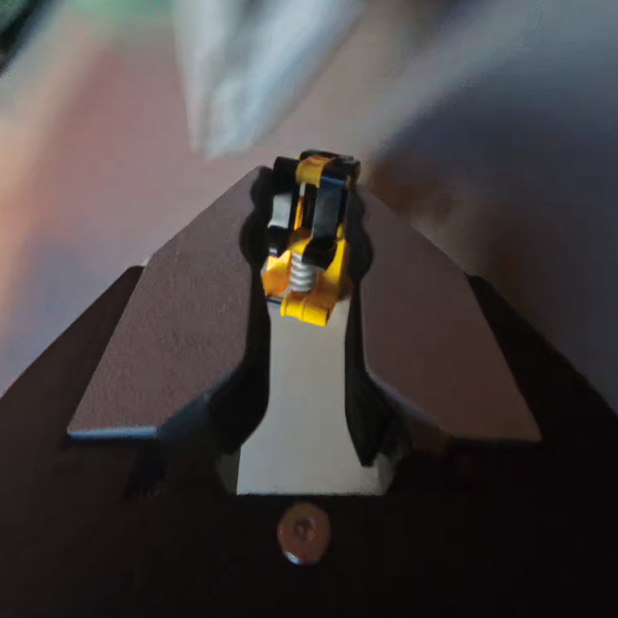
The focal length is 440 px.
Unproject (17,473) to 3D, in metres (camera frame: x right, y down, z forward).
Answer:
(-0.039, 0.021, 0.065)

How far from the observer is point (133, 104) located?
280mm

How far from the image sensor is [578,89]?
0.502 feet

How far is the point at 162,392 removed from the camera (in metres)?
0.073

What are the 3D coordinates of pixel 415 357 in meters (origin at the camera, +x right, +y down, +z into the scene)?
(0.018, 0.007, 0.078)

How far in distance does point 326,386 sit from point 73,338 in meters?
0.102

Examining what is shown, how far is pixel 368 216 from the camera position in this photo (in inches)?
4.31

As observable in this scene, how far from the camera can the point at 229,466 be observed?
0.167 metres

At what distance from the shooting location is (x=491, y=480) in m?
0.064

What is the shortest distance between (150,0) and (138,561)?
39.8 centimetres

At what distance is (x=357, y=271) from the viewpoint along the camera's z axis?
0.106 m

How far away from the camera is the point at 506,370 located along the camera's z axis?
7.6cm

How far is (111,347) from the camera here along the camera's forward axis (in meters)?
0.079

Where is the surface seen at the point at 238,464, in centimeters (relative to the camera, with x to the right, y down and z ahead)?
(-2.5, 5.3, 17.2)
